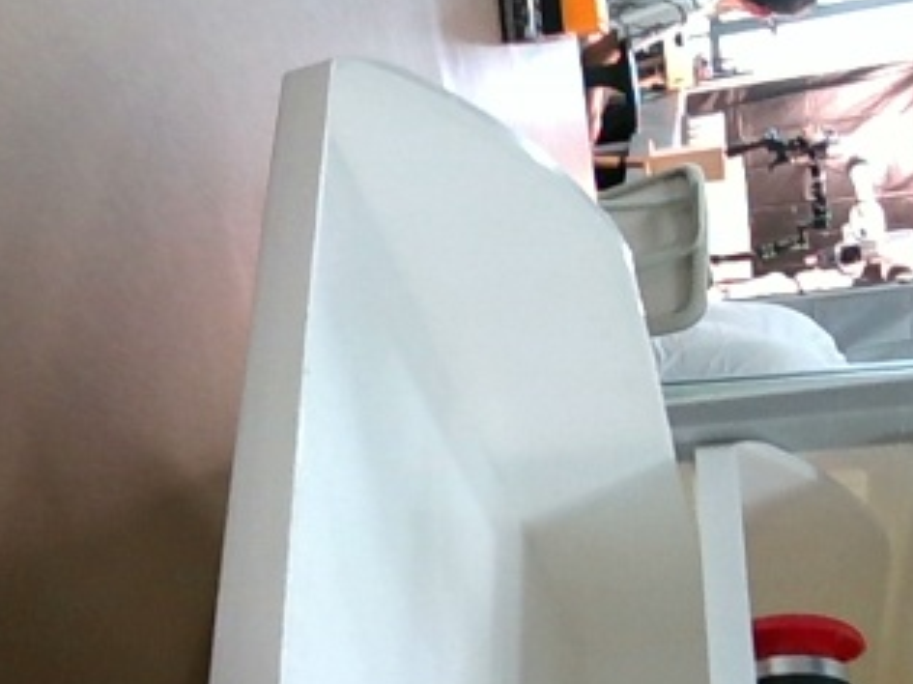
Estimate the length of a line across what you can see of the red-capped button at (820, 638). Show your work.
True size ≈ 2.8 cm
Edges: (754, 636), (861, 640)
Size in the image = √((861 - 754)² + (640 - 636)²) = 107 px
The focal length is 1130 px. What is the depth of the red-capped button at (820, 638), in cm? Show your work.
Depth = focal length × true size / size in the image = 1130 × 2.8 / 107 = 29.6 cm
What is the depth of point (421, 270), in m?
0.289
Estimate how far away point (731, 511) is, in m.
0.336
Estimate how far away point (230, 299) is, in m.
0.382
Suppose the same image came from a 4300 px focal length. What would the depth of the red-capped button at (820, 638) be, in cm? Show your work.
Depth = focal length × true size / size in the image = 4300 × 2.8 / 107 = 112.5 cm
